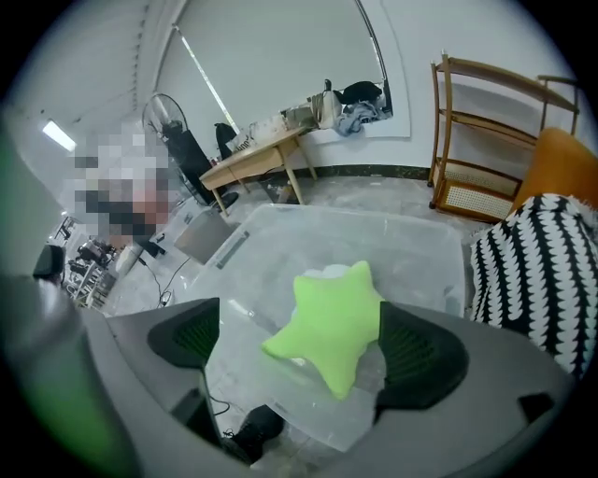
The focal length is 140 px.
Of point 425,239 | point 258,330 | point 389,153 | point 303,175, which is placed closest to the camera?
point 425,239

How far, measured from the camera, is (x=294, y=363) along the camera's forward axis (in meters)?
0.307

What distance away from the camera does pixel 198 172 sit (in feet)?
5.578

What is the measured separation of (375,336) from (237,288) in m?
0.494

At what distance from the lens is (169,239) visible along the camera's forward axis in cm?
121.6

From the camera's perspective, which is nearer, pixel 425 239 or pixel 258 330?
pixel 425 239

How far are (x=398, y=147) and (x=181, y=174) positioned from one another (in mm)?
2388

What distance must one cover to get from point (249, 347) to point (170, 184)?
3987mm

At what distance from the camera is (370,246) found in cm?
39.0

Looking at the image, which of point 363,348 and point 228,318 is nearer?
point 363,348

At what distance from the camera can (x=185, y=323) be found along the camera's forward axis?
46mm

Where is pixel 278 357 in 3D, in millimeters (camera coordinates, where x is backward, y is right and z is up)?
(-286, -38, -300)

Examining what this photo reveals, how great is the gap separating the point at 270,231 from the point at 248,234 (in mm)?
91

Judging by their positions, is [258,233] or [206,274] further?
[258,233]

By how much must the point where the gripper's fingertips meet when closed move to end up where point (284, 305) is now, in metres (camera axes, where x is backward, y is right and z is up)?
(-0.432, -0.032, -0.232)

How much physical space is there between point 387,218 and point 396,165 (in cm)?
80.6

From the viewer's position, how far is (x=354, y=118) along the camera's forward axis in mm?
710

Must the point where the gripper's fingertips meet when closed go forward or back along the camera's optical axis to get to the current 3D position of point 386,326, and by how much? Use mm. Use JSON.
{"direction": "back", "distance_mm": 42}

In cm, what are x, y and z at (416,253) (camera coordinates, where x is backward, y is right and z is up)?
(-29.9, 31.1, -4.8)

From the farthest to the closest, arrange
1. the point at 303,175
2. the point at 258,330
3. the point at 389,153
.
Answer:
1. the point at 303,175
2. the point at 389,153
3. the point at 258,330

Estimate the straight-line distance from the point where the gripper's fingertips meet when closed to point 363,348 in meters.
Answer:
0.319

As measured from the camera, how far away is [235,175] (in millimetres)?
925

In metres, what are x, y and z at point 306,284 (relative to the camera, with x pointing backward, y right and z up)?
(-0.422, 0.038, -0.151)

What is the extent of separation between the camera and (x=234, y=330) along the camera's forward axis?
503mm

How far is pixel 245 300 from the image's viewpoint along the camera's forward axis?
0.556 metres

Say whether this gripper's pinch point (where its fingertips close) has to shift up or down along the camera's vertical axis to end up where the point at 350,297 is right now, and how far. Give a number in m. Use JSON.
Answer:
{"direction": "down", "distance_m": 0.108}

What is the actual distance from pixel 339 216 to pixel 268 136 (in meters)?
1.253
